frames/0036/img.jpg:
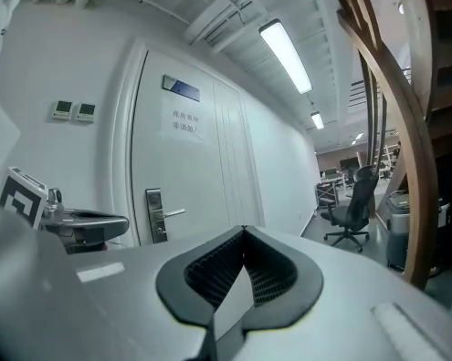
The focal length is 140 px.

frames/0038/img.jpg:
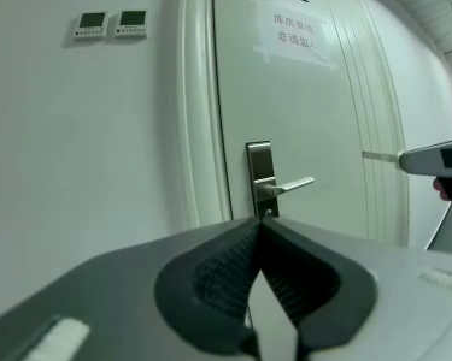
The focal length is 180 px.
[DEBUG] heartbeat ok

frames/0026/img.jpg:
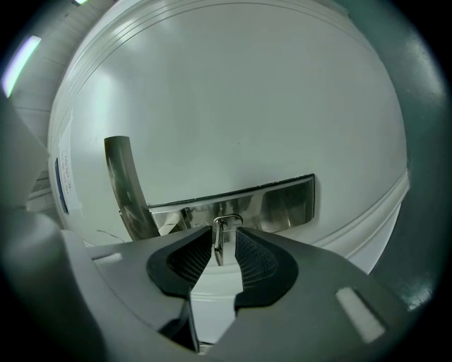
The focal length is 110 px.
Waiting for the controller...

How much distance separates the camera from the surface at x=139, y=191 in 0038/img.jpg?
39.9 centimeters
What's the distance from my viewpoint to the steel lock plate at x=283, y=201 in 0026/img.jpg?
12.6 centimeters
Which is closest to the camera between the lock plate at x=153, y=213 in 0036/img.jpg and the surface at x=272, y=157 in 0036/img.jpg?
the lock plate at x=153, y=213 in 0036/img.jpg
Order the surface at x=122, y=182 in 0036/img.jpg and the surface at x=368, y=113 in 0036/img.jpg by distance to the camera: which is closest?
the surface at x=122, y=182 in 0036/img.jpg
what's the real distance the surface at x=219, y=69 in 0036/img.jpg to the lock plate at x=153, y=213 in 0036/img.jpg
127.1 centimeters
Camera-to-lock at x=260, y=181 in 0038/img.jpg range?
45.7 centimeters
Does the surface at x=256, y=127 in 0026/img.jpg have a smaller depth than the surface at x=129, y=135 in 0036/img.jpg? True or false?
true
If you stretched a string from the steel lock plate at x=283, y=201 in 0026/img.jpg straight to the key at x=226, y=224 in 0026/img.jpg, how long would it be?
7.7 centimeters
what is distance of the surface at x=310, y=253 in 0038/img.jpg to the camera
7.1 centimeters
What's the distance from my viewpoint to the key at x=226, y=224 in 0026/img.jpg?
12.9 centimeters
